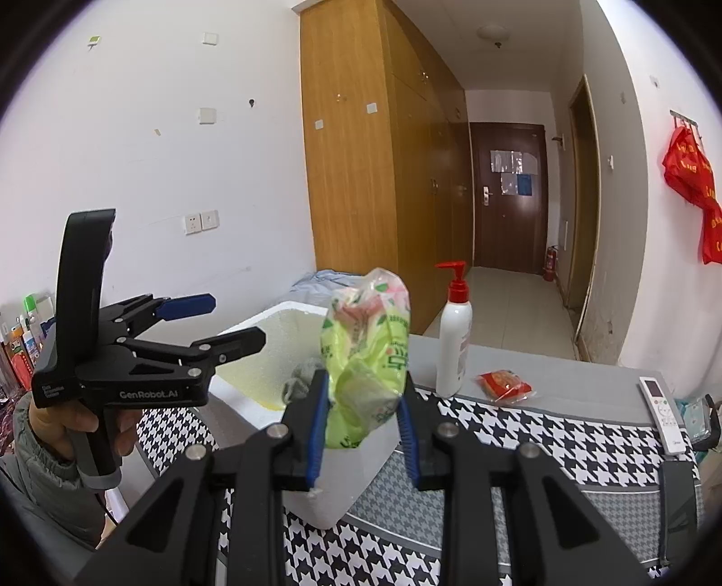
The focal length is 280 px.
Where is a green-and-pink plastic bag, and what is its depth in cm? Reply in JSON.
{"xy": [367, 356], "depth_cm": 11.2}
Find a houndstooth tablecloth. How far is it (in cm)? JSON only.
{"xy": [564, 446], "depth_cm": 25.3}
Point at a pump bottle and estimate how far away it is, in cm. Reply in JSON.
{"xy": [453, 347], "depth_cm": 35.3}
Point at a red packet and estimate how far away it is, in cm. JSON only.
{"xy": [505, 383], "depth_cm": 36.3}
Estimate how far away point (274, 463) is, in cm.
6.7
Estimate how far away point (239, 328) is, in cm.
29.3
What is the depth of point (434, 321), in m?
2.255
